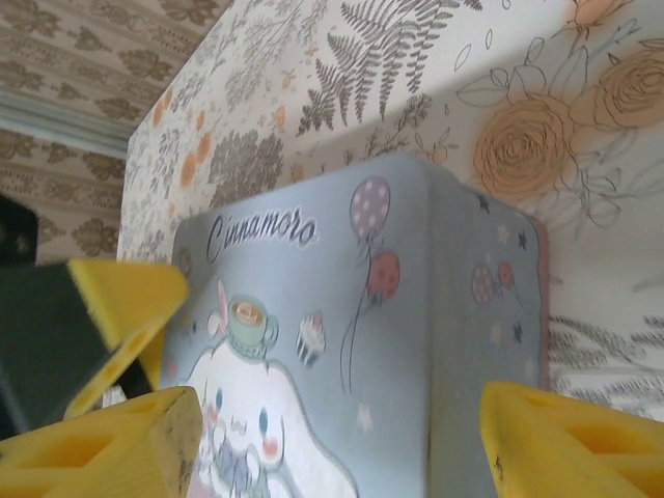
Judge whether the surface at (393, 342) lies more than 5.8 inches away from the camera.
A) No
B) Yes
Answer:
A
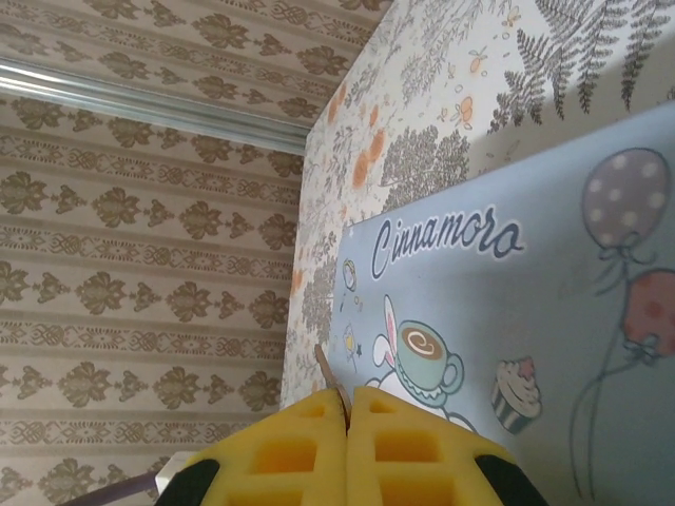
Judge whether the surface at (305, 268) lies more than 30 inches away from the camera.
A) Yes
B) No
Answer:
B
